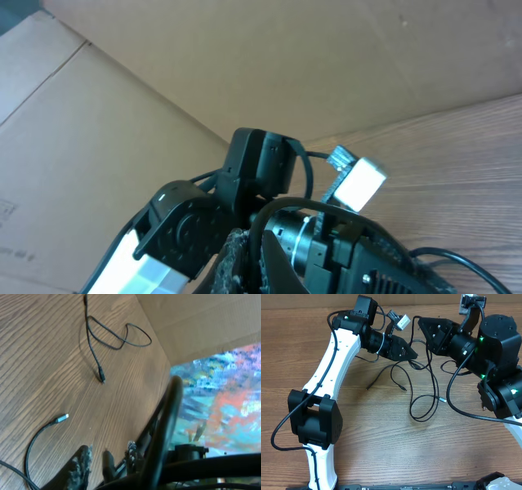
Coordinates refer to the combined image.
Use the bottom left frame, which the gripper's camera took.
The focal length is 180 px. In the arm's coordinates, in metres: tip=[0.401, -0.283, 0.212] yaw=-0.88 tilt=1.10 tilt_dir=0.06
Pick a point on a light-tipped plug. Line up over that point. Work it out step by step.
Light-tipped plug: pixel (62, 418)
Where the gripper would land: (108, 455)
Gap right in the image ≈ 0.117 m, after correcting for the viewing angle (in raw pixels, the point is left of the landing spot)
Gap up in the image ≈ 0.068 m
Image right, in the arm's axes = (cos(yaw), sin(yaw)) = (cos(-0.88), sin(-0.88)) = (0.637, -0.771)
Image up, in the arm's axes = (-sin(yaw), cos(yaw)) = (0.771, 0.637)
Move = gap right × image right + gap up × image up = 0.117 × (0.637, -0.771) + 0.068 × (0.771, 0.637) = (0.127, -0.047) m
Target = tip + move = (0.401, -0.283) + (0.127, -0.047) = (0.528, -0.330) m
Distance to move = √(0.127² + (-0.047)²) = 0.135 m
Already lined up (within 0.02 m)? 0.135 ≥ 0.02, so no
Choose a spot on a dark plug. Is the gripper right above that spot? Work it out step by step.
Dark plug: pixel (101, 376)
Where the gripper would land: (108, 455)
Gap right in the image ≈ 0.209 m, after correcting for the viewing angle (in raw pixels, the point is left of the landing spot)
Gap up in the image ≈ 0.187 m
Image right, in the arm's axes = (cos(yaw), sin(yaw)) = (cos(-0.88), sin(-0.88)) = (0.637, -0.771)
Image up, in the arm's axes = (-sin(yaw), cos(yaw)) = (0.771, 0.637)
Move = gap right × image right + gap up × image up = 0.209 × (0.637, -0.771) + 0.187 × (0.771, 0.637) = (0.277, -0.042) m
Target = tip + move = (0.401, -0.283) + (0.277, -0.042) = (0.678, -0.325) m
Distance to move = √(0.277² + (-0.042)²) = 0.280 m
Lined up (within 0.02 m)? 0.280 ≥ 0.02, so no
